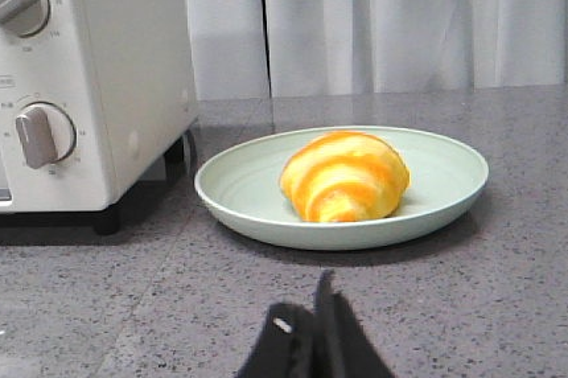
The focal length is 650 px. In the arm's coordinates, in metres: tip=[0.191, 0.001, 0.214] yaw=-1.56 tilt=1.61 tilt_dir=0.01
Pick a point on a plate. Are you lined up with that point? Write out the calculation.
Plate: at (448, 181)
Where the gripper would land if lowered vertically: below the picture
Gap right in the picture ≈ 0.089 m
Gap up in the picture ≈ 0.331 m
Picture right, in the arm's axes = (cos(yaw), sin(yaw)) = (cos(-1.56), sin(-1.56)) = (0.011, -1.000)
Picture up, in the arm's axes = (-sin(yaw), cos(yaw)) = (1.000, 0.011)
Move = gap right * picture right + gap up * picture up = 0.089 * (0.011, -1.000) + 0.331 * (1.000, 0.011) = (0.332, -0.085) m
Target = tip + move = (0.191, 0.001) + (0.332, -0.085) = (0.523, -0.084) m
Distance to move = sqrt(0.332^2 + (-0.085)^2) = 0.343 m
Lined up (within 0.02 m)? 0.343 >= 0.02, so no
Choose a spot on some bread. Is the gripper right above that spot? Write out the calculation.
Bread: at (344, 176)
Where the gripper would land if lowered vertically: below the picture
Gap right in the picture ≈ 0.015 m
Gap up in the picture ≈ 0.269 m
Picture right, in the arm's axes = (cos(yaw), sin(yaw)) = (cos(-1.56), sin(-1.56)) = (0.011, -1.000)
Picture up, in the arm's axes = (-sin(yaw), cos(yaw)) = (1.000, 0.011)
Move = gap right * picture right + gap up * picture up = 0.015 * (0.011, -1.000) + 0.269 * (1.000, 0.011) = (0.269, -0.012) m
Target = tip + move = (0.191, 0.001) + (0.269, -0.012) = (0.460, -0.011) m
Distance to move = sqrt(0.269^2 + (-0.012)^2) = 0.269 m
Lined up (within 0.02 m)? 0.269 >= 0.02, so no
